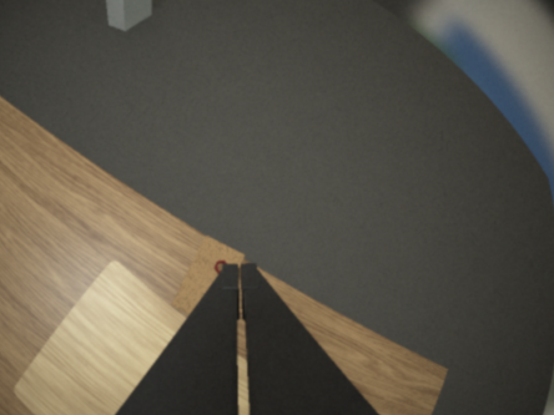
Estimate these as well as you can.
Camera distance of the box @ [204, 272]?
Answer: about 0.27 m
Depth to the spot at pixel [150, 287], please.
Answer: about 0.29 m
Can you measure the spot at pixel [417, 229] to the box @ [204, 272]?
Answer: about 1.69 m
